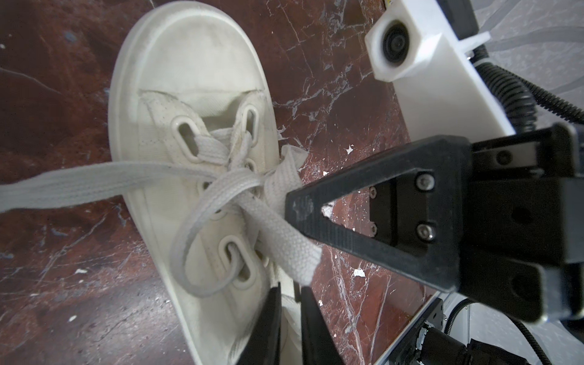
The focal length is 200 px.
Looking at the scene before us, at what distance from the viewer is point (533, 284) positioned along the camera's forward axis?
0.070 m

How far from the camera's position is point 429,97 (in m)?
0.118

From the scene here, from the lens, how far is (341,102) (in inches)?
9.66

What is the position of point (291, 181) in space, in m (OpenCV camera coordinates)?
(0.000, 0.000, 0.098)

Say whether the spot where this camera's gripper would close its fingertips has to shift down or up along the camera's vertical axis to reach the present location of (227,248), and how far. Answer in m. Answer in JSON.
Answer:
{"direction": "up", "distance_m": 0.021}

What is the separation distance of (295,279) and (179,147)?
84mm

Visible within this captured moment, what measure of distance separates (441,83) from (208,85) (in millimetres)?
126

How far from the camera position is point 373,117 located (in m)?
0.284

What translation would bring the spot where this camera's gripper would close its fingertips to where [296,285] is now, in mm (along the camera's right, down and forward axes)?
(4, 3, 19)

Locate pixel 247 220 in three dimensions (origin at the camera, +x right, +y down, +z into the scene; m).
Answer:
(-0.021, 0.018, 0.099)

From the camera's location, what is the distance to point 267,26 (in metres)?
0.185

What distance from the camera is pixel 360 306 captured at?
288 millimetres

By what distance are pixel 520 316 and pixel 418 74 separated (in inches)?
4.39

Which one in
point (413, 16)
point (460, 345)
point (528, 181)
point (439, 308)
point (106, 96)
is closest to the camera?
point (528, 181)

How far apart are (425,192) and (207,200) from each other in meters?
0.095

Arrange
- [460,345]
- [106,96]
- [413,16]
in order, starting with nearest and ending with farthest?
1. [413,16]
2. [106,96]
3. [460,345]

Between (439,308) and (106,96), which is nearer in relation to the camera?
(106,96)

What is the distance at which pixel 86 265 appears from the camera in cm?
12.3

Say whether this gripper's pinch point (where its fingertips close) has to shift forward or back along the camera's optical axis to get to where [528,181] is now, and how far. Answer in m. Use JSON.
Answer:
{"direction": "back", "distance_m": 0.018}

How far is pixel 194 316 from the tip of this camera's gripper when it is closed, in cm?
5.5

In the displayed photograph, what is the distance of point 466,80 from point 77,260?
9.14 inches

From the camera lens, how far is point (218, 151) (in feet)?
0.355

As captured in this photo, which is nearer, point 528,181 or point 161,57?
point 528,181

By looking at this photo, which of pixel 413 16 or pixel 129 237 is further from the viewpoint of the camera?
pixel 129 237

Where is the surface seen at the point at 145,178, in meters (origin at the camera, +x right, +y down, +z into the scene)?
(-0.073, -0.001, 0.102)

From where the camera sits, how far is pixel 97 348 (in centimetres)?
12.8

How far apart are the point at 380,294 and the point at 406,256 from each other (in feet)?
0.900
